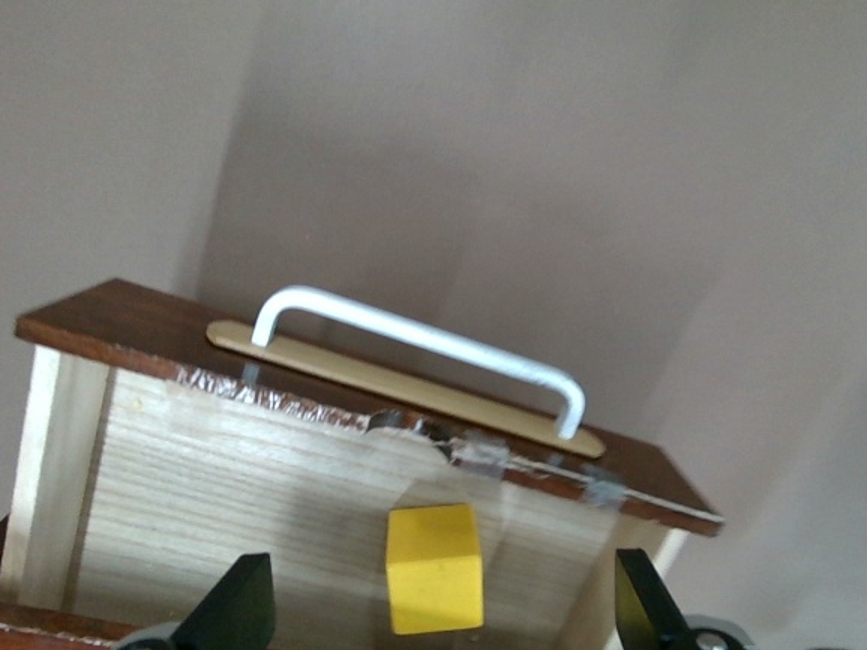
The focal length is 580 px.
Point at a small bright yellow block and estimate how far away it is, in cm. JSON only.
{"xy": [435, 565], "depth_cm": 29.7}
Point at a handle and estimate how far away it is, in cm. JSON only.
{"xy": [308, 299], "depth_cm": 26.3}
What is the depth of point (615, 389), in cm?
46.5
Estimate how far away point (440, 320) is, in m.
0.428
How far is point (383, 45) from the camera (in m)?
0.358
